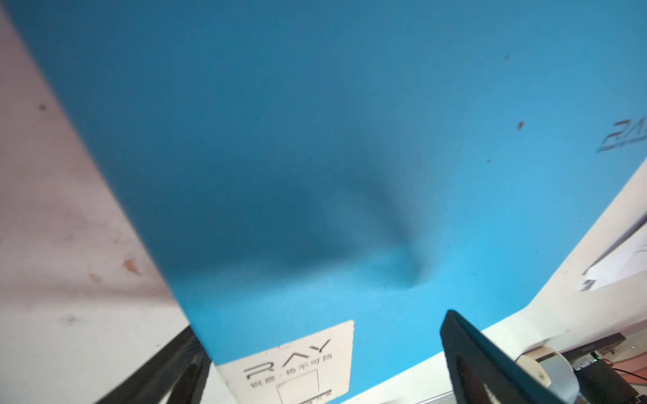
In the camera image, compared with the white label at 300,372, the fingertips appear higher.
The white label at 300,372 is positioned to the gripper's left.
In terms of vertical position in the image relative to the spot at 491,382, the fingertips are further up.
